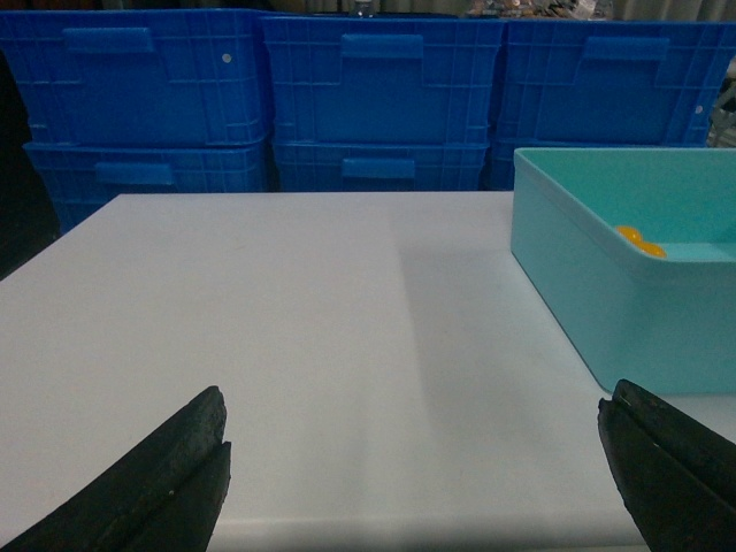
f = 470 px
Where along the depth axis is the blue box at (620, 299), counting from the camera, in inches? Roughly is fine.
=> 11 in
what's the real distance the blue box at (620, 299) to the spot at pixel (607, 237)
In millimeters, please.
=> 38 mm
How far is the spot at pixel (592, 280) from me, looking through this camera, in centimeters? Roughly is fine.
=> 30 cm
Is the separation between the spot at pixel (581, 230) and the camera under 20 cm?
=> no
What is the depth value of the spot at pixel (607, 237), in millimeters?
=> 279 mm
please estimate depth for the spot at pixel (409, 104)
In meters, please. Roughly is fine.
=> 0.62 m
